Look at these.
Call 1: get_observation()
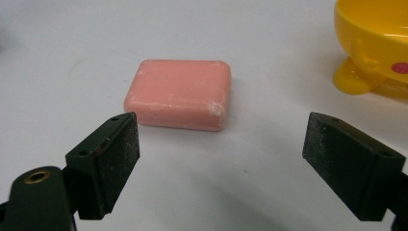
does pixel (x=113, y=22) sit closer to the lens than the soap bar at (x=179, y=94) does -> no
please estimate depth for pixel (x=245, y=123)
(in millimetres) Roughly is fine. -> about 162 mm
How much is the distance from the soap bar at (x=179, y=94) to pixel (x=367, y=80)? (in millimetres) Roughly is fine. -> about 142 mm
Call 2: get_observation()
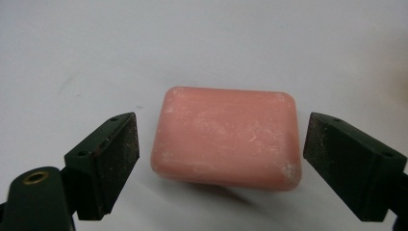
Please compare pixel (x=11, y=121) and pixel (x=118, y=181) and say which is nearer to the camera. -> pixel (x=118, y=181)
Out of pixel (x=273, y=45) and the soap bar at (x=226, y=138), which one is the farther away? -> pixel (x=273, y=45)
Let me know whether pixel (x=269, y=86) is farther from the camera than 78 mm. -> yes
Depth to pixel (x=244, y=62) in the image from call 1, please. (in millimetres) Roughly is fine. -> about 197 mm
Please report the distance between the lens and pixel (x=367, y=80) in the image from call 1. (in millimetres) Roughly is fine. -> about 157 mm
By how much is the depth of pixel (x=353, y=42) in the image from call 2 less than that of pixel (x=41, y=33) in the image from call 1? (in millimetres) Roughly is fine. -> 108 mm
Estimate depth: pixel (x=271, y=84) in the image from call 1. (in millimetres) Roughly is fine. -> about 180 mm
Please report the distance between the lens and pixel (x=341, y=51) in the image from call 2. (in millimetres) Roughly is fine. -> about 163 mm
